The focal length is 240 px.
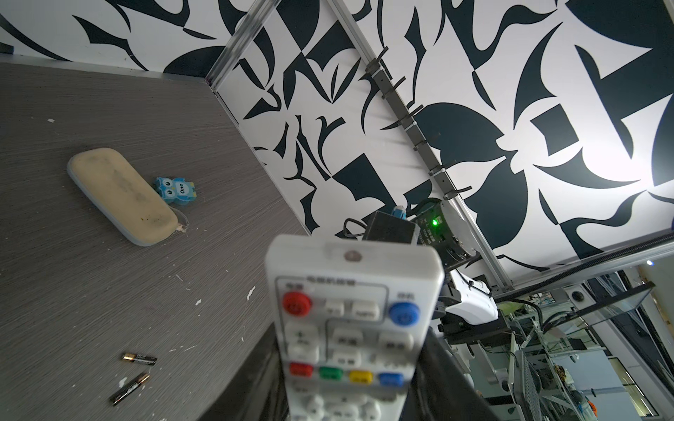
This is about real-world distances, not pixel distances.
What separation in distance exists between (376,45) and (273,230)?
547 millimetres

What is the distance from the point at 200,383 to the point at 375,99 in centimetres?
69.6

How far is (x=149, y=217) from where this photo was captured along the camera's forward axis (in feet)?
1.362

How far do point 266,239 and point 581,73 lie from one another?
82.0 centimetres

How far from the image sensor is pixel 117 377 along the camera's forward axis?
13.31 inches

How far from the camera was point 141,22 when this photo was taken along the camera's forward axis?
519mm

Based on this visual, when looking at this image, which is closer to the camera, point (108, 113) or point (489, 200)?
point (108, 113)

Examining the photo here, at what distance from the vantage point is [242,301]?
52.4 centimetres

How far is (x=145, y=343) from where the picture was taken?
375 mm

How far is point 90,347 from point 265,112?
657 millimetres

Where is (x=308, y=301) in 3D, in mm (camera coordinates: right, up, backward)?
(-11, -27, -68)

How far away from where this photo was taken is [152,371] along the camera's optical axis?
368 millimetres

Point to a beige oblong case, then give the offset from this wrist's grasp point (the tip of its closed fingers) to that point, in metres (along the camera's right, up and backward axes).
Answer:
(120, 195), offset (-0.381, 0.060, -0.304)

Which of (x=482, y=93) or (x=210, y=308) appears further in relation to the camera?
(x=482, y=93)

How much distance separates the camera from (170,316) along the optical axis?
1.356 feet

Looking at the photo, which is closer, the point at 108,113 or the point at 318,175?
the point at 108,113

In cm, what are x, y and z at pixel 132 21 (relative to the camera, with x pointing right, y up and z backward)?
(-46.1, 36.1, -50.7)

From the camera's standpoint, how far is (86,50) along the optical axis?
493 millimetres
